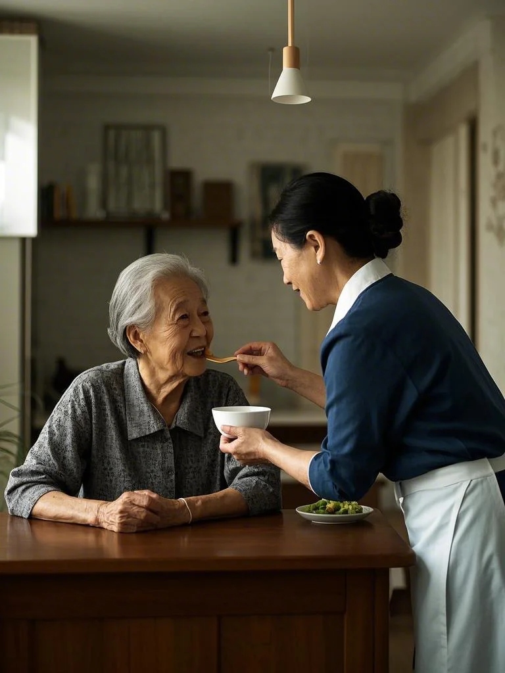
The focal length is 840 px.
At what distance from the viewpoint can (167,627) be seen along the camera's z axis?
1604mm

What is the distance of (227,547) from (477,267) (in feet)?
12.6

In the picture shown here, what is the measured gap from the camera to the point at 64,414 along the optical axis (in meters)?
2.01

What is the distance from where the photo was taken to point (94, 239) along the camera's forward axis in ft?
17.7

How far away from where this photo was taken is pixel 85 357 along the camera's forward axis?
5.41m

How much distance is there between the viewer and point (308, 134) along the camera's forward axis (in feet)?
18.0

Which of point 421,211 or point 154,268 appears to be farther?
point 421,211

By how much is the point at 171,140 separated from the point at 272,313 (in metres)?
1.30

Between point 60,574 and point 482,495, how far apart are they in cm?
84

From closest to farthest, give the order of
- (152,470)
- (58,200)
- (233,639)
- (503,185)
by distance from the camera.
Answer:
1. (233,639)
2. (152,470)
3. (503,185)
4. (58,200)

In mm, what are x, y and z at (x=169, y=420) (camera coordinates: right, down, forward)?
(-211, 215, 2129)

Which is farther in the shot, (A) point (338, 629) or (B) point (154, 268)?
(B) point (154, 268)

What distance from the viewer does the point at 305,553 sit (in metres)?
1.60

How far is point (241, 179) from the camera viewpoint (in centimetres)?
548

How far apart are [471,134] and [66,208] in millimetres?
2470

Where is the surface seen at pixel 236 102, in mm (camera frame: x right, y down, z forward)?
(-105, -1524, 5465)

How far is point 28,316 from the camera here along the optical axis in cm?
436

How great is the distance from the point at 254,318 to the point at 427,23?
209cm

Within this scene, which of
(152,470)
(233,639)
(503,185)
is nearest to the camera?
(233,639)

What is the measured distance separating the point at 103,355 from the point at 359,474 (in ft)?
13.0

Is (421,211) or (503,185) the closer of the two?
(503,185)

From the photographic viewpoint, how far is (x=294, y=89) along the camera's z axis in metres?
2.60

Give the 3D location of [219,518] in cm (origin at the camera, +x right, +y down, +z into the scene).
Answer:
(-7, 41, 188)
